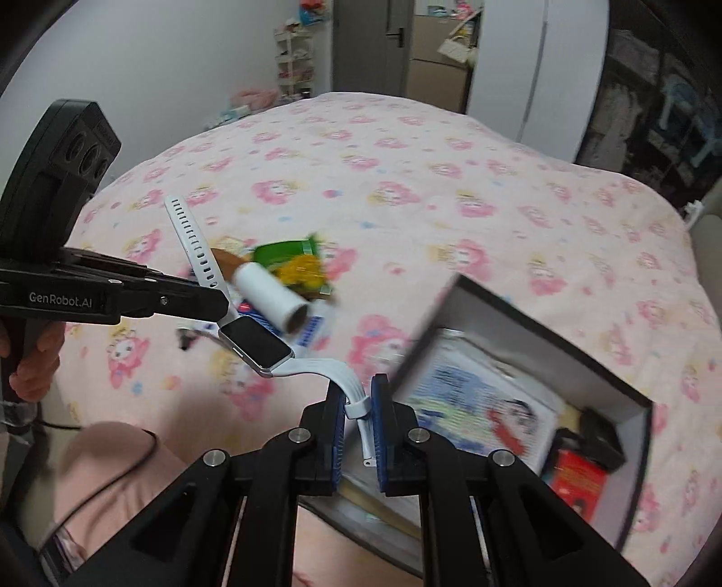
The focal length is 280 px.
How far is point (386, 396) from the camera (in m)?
0.10
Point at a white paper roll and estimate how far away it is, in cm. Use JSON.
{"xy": [275, 293], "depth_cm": 29.7}
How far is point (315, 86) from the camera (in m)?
1.94
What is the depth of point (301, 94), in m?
1.88
